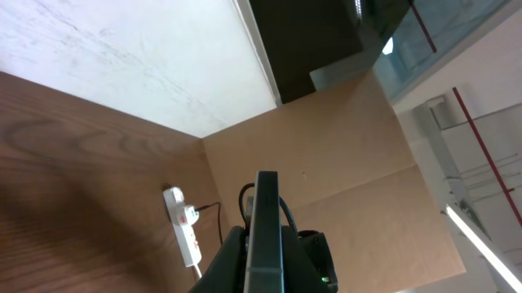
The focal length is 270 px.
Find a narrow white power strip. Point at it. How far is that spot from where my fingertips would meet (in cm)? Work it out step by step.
Where the fingertips would meet: pixel (260, 240), depth ≈ 9.5 cm
Narrow white power strip: pixel (183, 215), depth ≈ 66.2 cm
Forward = object depth - fingertip depth = 66.2 - 9.5 = 56.7 cm
Right of the fingertips ≈ -19.7 cm
Down from the fingertips ≈ 13.8 cm
Distance = √(forward² + right² + down²) = √(56.7² + (-19.7)² + 13.8²) = 61.6 cm
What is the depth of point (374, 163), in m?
1.00
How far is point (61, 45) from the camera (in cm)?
38.5
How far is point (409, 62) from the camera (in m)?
2.94
